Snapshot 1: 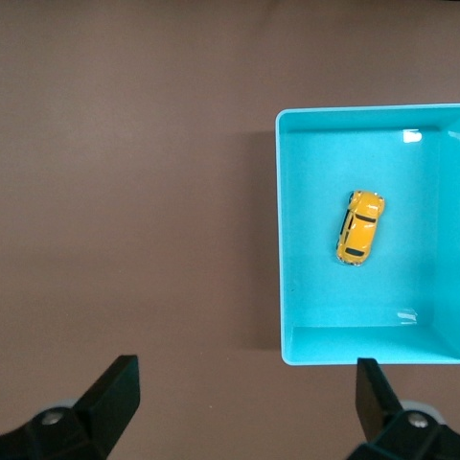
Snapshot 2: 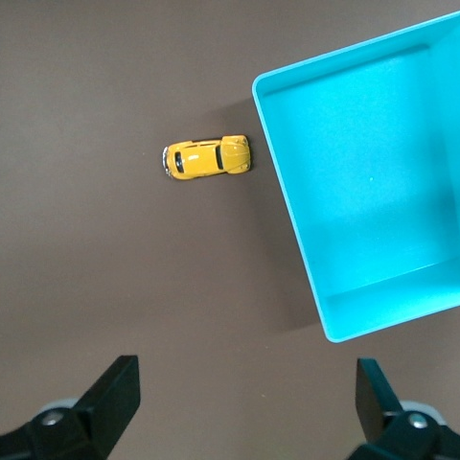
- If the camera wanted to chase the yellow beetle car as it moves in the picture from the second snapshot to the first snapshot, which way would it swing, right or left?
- Right
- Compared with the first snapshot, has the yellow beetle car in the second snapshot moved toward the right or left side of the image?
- Left
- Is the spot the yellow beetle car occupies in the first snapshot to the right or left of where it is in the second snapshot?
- Right
